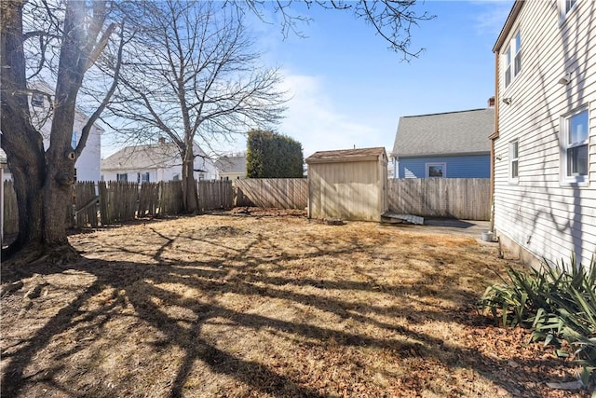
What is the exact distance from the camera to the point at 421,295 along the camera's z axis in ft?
12.2

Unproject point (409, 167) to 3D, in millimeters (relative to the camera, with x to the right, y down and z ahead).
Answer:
(6091, -1733, 15227)

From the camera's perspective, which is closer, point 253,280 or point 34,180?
point 253,280

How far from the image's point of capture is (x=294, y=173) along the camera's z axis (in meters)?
17.8

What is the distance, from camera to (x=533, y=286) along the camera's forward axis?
10.2 ft

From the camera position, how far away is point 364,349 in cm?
254

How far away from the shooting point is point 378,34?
3264mm

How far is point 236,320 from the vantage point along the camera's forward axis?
3.09m

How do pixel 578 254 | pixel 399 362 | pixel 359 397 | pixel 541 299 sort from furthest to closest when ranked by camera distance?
pixel 578 254
pixel 541 299
pixel 399 362
pixel 359 397

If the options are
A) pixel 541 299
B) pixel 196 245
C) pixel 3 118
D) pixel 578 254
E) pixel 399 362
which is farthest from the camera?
pixel 196 245

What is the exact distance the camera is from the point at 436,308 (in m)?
3.34

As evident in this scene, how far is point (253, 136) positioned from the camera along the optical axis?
16.5 metres

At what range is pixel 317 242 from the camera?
23.0 ft

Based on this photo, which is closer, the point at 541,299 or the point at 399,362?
the point at 399,362

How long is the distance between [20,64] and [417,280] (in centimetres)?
759

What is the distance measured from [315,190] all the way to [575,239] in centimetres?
848

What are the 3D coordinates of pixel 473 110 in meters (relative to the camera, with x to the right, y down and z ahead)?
(10.31, -5.20, 16.34)

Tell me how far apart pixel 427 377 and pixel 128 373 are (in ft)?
7.75

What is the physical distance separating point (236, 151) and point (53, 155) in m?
11.0

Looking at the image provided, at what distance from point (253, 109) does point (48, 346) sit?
12.0 m

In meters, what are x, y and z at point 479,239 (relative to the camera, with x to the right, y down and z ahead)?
(4.91, 1.08, 7.54)

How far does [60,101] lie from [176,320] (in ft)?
15.6
